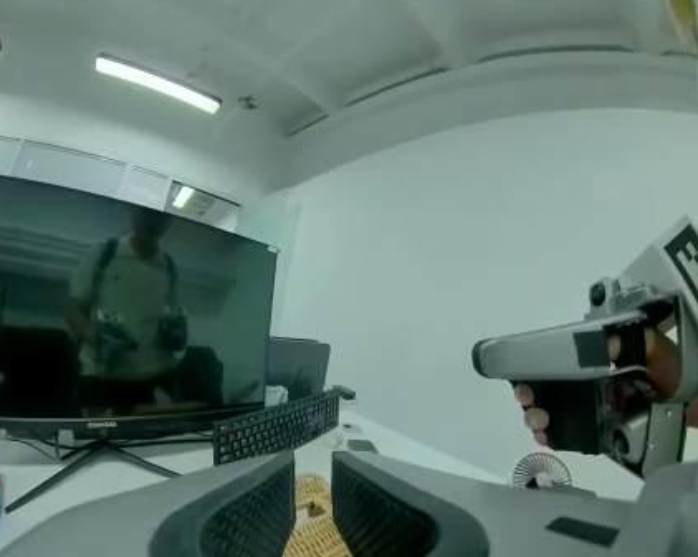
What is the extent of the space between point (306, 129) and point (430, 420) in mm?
3855

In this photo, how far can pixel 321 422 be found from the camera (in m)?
0.60

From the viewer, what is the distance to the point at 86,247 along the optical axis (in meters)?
0.25

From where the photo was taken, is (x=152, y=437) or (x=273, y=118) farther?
(x=273, y=118)

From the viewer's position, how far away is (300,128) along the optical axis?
11.679ft

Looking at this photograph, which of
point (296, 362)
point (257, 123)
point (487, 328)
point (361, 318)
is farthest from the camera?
point (257, 123)

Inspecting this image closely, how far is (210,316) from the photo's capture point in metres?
0.40

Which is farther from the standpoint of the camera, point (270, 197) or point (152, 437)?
point (270, 197)

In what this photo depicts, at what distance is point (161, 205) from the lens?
7.849 ft

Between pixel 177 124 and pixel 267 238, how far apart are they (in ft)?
6.02

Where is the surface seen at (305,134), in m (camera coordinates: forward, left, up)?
(3.524, 0.583, 2.149)

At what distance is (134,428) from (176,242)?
12.76 inches

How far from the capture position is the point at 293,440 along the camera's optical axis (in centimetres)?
49.0

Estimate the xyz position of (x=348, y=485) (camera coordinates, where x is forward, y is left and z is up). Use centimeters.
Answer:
(7.8, -0.2, -8.1)

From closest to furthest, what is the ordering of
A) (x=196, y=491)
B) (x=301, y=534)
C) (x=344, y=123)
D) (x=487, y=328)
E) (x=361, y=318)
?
(x=196, y=491)
(x=301, y=534)
(x=487, y=328)
(x=361, y=318)
(x=344, y=123)

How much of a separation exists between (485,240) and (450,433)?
1.10m

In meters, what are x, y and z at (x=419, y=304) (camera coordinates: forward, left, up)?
(1.556, -0.441, -0.157)

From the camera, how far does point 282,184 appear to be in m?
3.52

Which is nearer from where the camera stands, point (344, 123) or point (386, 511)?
point (386, 511)

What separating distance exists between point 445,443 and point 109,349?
60.08 inches

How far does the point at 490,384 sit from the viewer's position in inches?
45.45

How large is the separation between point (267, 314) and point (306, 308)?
5.690 ft

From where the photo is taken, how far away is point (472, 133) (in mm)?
1660
